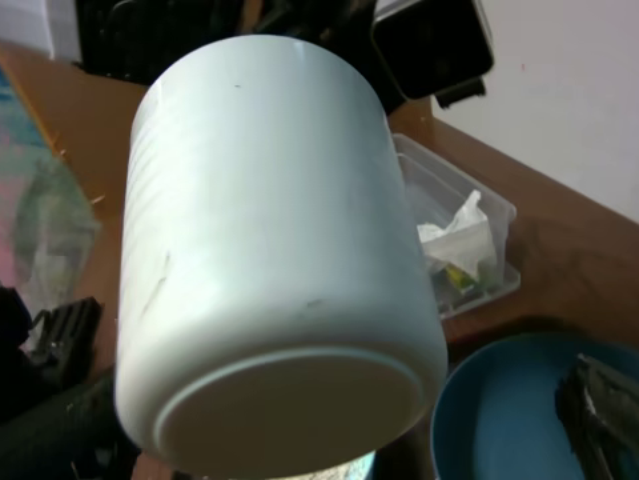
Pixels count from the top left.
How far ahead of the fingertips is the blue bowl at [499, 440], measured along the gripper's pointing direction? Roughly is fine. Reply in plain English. 188 millimeters ahead.
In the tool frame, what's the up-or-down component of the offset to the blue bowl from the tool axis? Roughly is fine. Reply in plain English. Shift 234 millimeters down to line up.
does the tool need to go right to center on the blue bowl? yes
